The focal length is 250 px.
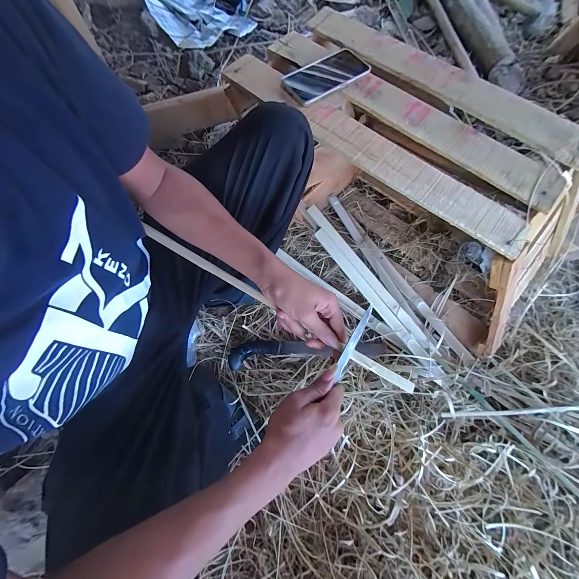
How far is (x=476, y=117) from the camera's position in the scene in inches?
18.04

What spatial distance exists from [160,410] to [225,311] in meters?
0.33

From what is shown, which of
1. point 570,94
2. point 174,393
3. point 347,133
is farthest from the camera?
point 570,94

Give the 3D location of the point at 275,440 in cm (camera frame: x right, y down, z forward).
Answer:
(-1.6, 17.1, 28.4)

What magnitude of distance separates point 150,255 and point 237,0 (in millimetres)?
1156

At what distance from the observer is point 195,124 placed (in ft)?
2.45

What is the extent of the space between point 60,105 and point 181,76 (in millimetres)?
905

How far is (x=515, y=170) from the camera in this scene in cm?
41.9

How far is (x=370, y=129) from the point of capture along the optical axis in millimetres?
446

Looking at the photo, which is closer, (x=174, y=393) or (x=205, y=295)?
(x=174, y=393)

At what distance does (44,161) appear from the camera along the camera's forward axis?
0.17 meters

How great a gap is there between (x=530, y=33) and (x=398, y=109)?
3.419 feet

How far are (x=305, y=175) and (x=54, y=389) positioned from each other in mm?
382

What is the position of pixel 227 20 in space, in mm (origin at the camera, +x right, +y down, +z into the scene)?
(-229, -995, 928)

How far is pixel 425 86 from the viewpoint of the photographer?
0.47m

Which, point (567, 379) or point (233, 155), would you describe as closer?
point (233, 155)

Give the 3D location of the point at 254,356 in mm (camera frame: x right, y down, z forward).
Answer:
(-88, 169, 638)

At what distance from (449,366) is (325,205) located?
526 millimetres

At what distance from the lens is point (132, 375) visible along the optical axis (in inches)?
14.91

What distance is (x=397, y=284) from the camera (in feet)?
2.18

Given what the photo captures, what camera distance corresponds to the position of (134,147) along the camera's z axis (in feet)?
0.87

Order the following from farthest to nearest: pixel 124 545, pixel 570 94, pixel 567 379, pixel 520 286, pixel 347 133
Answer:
1. pixel 570 94
2. pixel 567 379
3. pixel 520 286
4. pixel 347 133
5. pixel 124 545

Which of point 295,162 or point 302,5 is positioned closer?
point 295,162
